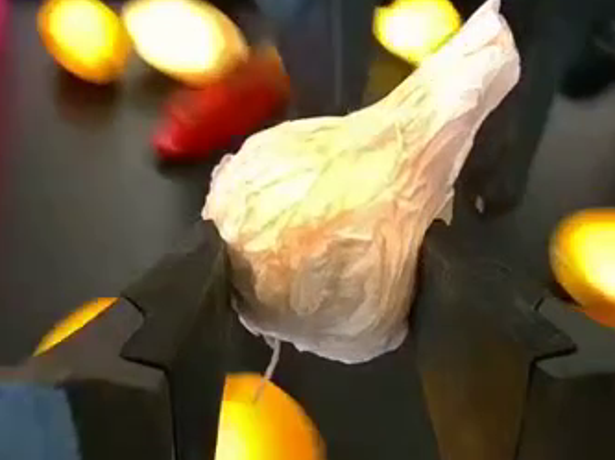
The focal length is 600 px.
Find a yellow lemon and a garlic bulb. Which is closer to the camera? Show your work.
Yellow lemon: pixel (85, 39), depth: about 39.7 cm
Garlic bulb: pixel (331, 191), depth: about 9.2 cm
Comparison: 9.2 < 39.7
Closer: garlic bulb
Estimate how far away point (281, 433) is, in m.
0.216
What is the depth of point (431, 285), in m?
0.087
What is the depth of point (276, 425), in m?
0.217
